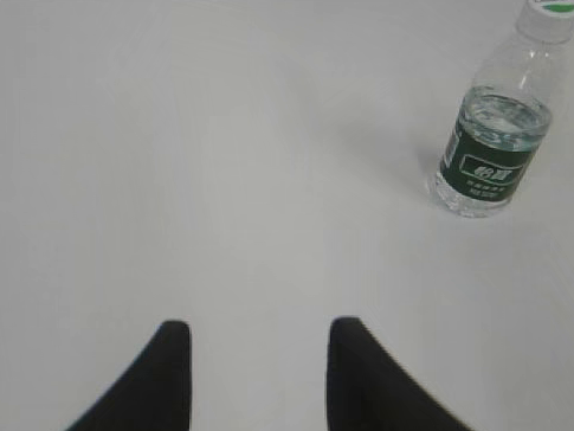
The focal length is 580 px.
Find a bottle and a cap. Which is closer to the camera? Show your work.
Bottle: at (511, 97), depth ~ 39.2 cm
Cap: at (548, 18), depth ~ 35.5 cm
Comparison: 35.5 < 39.2
Answer: cap
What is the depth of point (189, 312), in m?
0.398
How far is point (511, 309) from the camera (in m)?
0.400
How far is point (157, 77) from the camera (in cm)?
57.3
